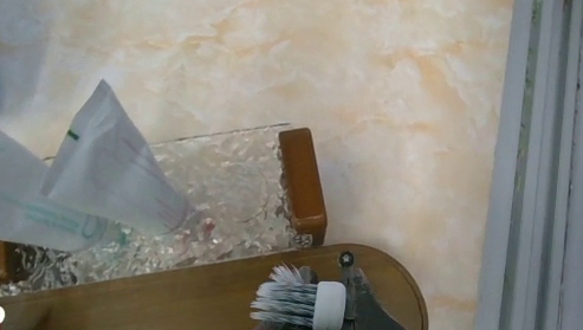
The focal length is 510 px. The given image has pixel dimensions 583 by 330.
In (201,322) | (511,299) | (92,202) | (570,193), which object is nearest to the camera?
(92,202)

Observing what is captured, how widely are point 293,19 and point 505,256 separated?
242 mm

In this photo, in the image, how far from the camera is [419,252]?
1.152 ft

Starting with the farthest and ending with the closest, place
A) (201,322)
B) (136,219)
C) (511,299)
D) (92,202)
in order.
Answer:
(511,299) → (201,322) → (136,219) → (92,202)

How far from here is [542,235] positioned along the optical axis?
37.7 cm

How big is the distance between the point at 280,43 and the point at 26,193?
0.733 feet

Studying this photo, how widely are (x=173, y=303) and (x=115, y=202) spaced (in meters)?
0.111

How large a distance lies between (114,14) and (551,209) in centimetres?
37.3

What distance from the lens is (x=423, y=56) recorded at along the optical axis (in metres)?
0.398

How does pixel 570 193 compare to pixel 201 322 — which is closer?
pixel 201 322

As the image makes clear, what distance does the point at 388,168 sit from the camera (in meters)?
0.371

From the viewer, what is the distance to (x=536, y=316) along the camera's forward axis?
352mm

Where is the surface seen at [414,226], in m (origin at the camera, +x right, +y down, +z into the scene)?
(0.088, 0.044, 0.357)

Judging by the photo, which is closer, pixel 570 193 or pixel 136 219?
pixel 136 219

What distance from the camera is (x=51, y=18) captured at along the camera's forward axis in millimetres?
416

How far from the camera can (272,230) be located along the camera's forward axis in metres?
0.294

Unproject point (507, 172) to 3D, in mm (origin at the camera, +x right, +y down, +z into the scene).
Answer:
(165, 5, 374)

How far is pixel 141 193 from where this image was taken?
0.250 m

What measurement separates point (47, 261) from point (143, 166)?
93 mm

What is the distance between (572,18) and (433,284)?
27.5 cm

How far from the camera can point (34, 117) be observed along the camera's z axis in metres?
0.392

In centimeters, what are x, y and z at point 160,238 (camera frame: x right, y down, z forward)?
(-7.3, 4.2, 29.4)
